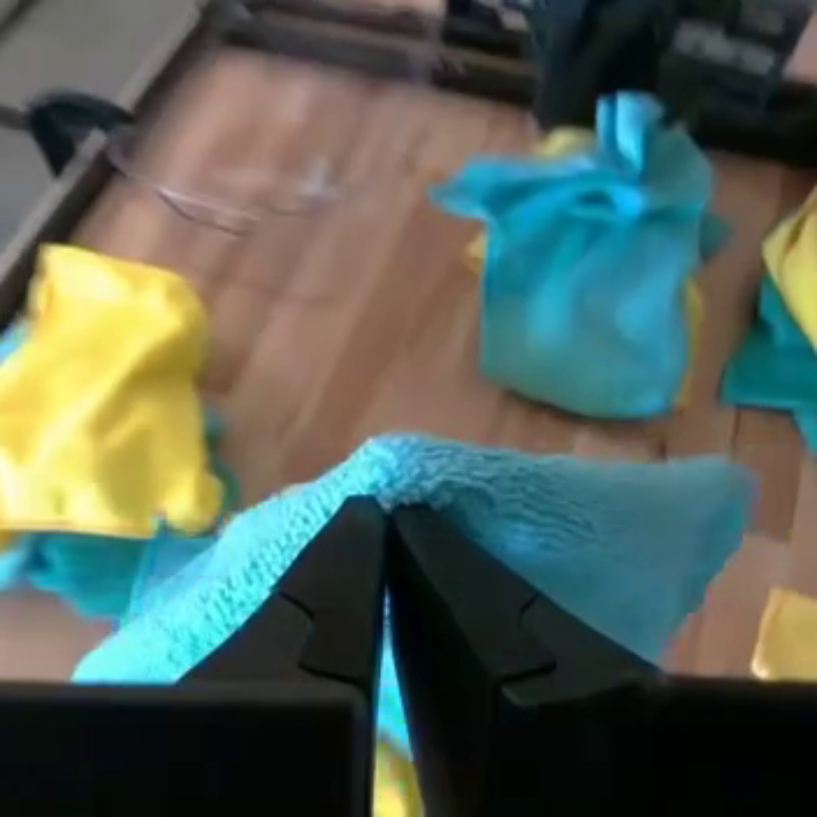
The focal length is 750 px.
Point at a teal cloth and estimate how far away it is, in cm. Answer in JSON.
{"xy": [602, 226], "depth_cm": 49.9}
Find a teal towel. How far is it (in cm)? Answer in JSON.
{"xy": [771, 374], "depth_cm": 48.1}
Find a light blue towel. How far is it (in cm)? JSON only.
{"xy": [91, 569], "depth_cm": 41.7}
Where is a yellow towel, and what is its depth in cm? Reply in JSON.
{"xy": [80, 446], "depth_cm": 40.0}
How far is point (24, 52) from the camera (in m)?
2.112
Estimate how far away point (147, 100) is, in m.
0.646
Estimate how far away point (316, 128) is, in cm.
63.7
